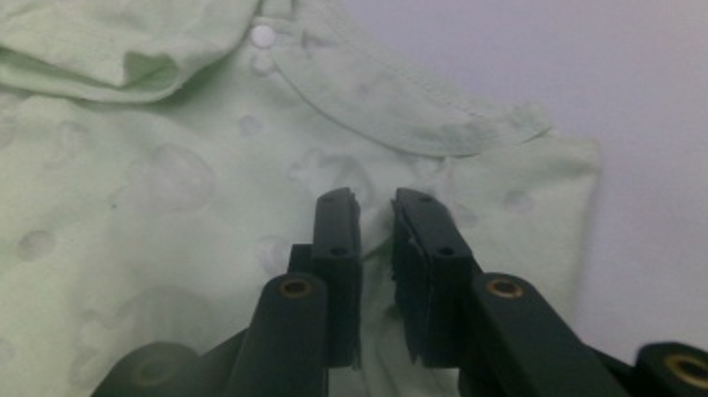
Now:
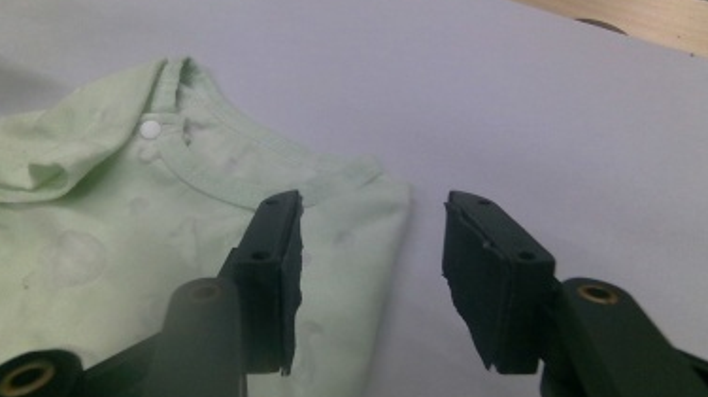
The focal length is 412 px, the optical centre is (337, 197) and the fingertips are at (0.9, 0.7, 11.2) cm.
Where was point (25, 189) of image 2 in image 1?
[112, 86]
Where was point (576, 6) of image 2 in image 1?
out of view
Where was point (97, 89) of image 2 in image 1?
out of view
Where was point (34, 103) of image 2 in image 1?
out of view
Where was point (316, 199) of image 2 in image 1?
[479, 147]
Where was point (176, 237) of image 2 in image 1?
[301, 170]
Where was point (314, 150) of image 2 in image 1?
[463, 89]
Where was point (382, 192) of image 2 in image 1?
[565, 148]
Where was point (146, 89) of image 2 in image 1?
out of view
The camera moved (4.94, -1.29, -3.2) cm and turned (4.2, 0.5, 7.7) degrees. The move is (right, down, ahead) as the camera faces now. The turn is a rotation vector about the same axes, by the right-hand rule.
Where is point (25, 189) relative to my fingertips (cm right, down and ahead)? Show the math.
Same point in image 1: (112, 86)
Lens distortion: small
Corrected for the turn = (112, 86) rotated by (-4.2, -0.5, -7.7) degrees = (100, 148)
Parallax in x = 100 - 25 = 75 px
Pixels from centre = 100 - 337 = -237 px
Depth = (focal length × move right - pixels from centre × move ahead) / parallax = (412 × 4.94 - (-237) × (-3.2)) / 75 = (2035.28 - 758.4) / 75 = 1276.88 / 75 = 17.0 cm
Right of the camera ≈ -13.0 cm
Down from the camera ≈ -0.3 cm
Offset = (right, down, depth) - fingertips = (-13.0, -0.3, 17.0) - (0.9, 0.7, 11.2) = (-13.9, -1.0, 5.8) cm
Between the fingers? no
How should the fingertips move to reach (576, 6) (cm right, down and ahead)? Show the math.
Same point in image 1: out of view, so can't triangulate
Depth ≈ 27.4 cm
Right of the camera ≈ 16.1 cm
Down from the camera ≈ -12.9 cm
Offset = (right, down, depth) - fingertips = (16.1, -12.9, 27.4) - (0.9, 0.7, 11.2) = (15.2, -13.6, 16.2) cm
Between the fingers? no
